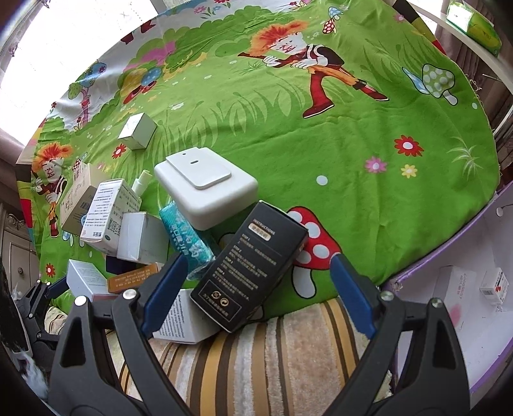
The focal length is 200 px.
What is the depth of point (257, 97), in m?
0.225
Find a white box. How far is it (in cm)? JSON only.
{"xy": [143, 236], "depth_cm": 14.3}
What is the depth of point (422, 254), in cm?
11.8
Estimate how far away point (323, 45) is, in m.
0.238
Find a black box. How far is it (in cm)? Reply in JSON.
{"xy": [241, 277], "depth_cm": 11.4}
